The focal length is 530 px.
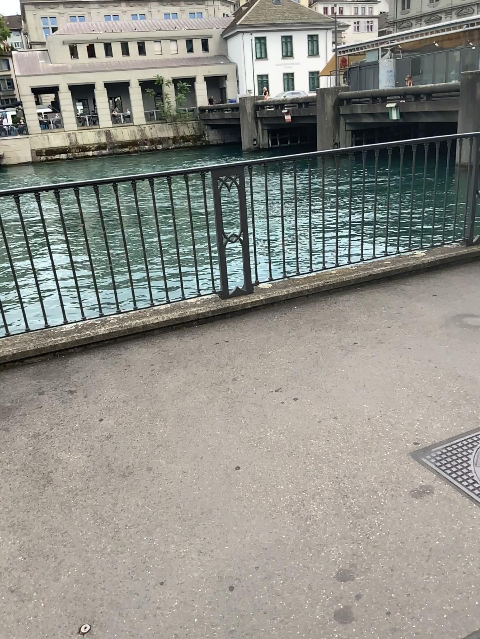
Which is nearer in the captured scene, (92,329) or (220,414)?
(220,414)

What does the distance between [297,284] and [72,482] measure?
267 cm

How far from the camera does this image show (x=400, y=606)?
1669mm

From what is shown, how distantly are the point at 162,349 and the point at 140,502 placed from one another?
1524 millimetres

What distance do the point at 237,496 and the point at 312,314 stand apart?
81.3 inches

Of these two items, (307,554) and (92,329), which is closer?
(307,554)

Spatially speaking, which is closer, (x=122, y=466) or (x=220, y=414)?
(x=122, y=466)

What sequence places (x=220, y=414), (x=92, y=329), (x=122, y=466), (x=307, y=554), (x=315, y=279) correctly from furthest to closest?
1. (x=315, y=279)
2. (x=92, y=329)
3. (x=220, y=414)
4. (x=122, y=466)
5. (x=307, y=554)

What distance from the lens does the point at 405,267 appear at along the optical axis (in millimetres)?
4820

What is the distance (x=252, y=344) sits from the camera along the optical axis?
143 inches

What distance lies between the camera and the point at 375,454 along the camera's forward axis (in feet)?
7.88

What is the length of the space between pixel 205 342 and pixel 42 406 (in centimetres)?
116

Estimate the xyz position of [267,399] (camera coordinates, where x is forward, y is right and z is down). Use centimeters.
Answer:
(294, 16, 48)

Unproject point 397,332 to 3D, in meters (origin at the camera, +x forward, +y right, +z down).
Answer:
(3.63, 1.08, 0.13)

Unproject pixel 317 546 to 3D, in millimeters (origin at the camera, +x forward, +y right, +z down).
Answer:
(1922, 284, 846)

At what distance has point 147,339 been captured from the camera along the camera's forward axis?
12.6 feet

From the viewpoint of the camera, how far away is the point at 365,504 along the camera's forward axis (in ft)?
6.91

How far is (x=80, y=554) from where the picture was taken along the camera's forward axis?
1996 mm

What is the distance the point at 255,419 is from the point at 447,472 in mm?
959

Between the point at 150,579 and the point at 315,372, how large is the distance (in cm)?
165

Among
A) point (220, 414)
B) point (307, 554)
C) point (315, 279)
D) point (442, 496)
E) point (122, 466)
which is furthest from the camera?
point (315, 279)

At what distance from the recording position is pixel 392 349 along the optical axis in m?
3.39

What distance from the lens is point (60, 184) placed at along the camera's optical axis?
3.51 meters
